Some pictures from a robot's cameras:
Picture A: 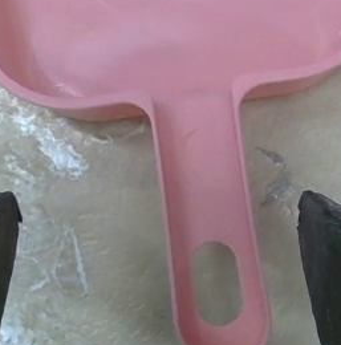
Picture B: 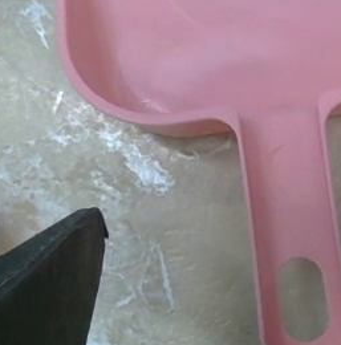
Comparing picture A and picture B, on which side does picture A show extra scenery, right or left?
right
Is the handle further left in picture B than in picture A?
no
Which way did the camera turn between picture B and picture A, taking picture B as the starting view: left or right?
right
